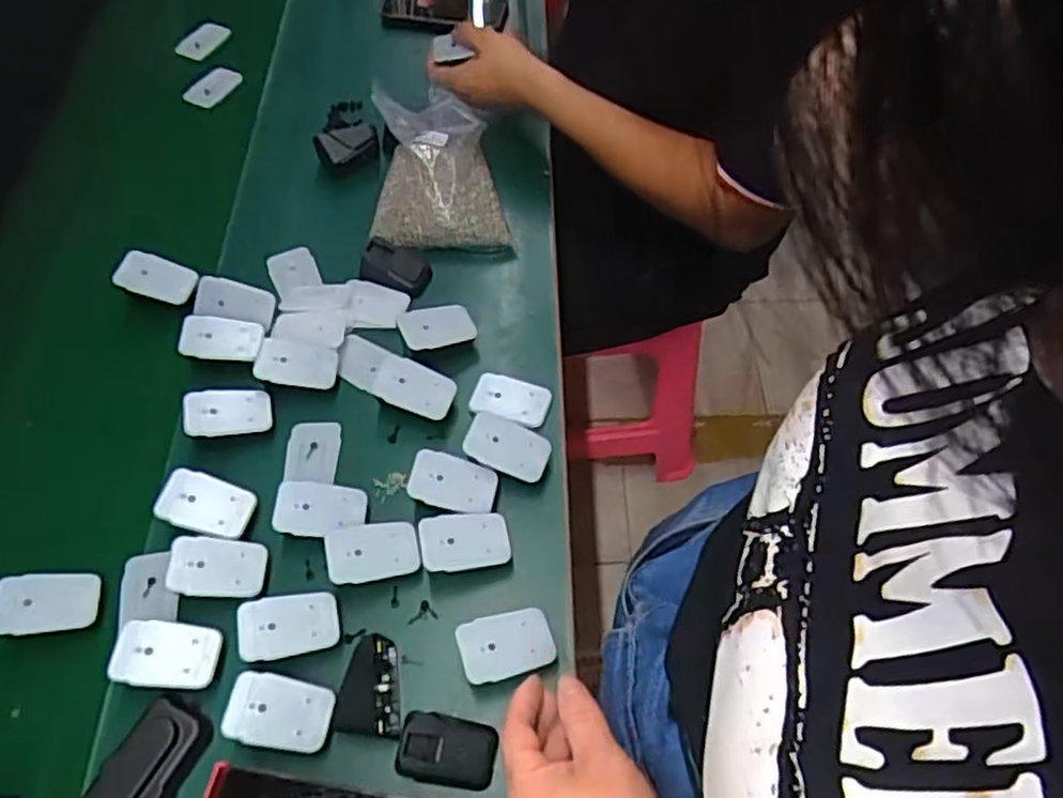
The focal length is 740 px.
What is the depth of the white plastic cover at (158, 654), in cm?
54.7
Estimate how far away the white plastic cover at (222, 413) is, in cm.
65.5
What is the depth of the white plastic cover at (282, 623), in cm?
55.9
